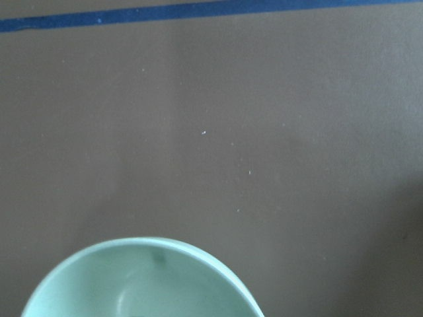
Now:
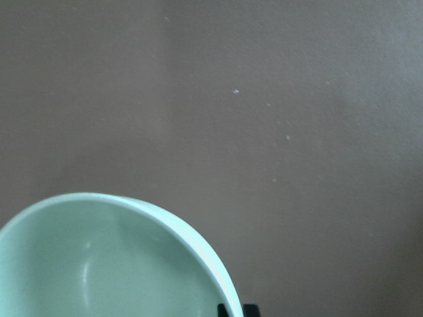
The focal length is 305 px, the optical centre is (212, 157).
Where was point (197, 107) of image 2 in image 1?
[172, 146]
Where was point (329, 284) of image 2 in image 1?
[289, 302]
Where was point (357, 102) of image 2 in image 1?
[310, 141]
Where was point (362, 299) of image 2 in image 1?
out of view
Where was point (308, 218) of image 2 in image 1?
[270, 244]
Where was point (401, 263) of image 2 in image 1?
[352, 283]
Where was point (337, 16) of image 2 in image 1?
[291, 67]
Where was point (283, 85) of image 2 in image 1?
[245, 127]
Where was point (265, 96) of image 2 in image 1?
[230, 136]
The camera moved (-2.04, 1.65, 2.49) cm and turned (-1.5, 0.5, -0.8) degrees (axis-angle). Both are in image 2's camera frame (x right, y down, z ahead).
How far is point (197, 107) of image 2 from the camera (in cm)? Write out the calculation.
In image 1: (172, 146)
Lens distortion: small
With the camera's turn undone = (172, 146) rotated by (1.5, -0.5, 0.8) degrees = (169, 137)
Shift in y = 137 - 107 = 30 px
Pixels from centre = 137 - 157 = -20 px
Depth = (focal length × move down - pixels from centre × move ahead) / shift = (305 × 1.65 - (-20) × 2.49) / 30 = (503.25 - (-49.8)) / 30 = 553.05 / 30 = 18.4 cm
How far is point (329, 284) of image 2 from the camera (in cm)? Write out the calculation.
In image 1: (289, 302)
Lens distortion: small
With the camera's turn undone = (289, 302) rotated by (1.5, -0.5, 0.8) degrees = (283, 293)
Shift in x = 283 - 329 = -46 px
Pixels from centre = 283 - 212 = 71 px
Depth = (focal length × move right - pixels from centre × move ahead) / shift = (305 × (-2.04) - 71 × 2.49) / (-46) = (-622.2 - 176.79) / (-46) = -798.99 / (-46) = 17.4 cm
